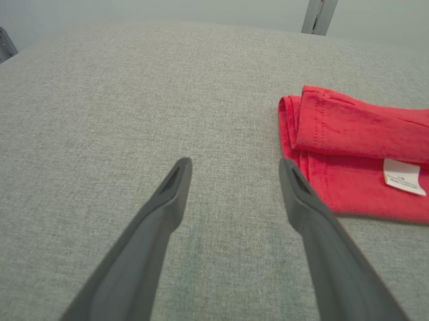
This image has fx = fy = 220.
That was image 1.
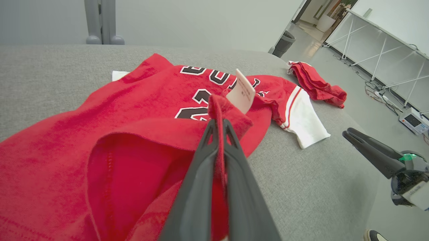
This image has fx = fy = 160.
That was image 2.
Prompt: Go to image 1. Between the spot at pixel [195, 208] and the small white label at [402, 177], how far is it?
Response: 15.0 cm

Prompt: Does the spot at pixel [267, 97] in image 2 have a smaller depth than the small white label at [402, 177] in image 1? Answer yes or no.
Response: no

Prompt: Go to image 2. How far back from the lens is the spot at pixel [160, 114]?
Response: 19.1 cm

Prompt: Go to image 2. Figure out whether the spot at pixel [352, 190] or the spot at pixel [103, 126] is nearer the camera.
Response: the spot at pixel [103, 126]

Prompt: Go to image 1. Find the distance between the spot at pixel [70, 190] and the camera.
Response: 15.3 cm

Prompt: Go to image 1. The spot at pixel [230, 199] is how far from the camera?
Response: 14.8 cm

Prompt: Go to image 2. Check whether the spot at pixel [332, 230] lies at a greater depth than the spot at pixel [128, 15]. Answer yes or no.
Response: no

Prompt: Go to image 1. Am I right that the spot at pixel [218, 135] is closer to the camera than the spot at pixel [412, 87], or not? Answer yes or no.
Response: yes

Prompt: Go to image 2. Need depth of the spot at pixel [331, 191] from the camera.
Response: 24.7 cm

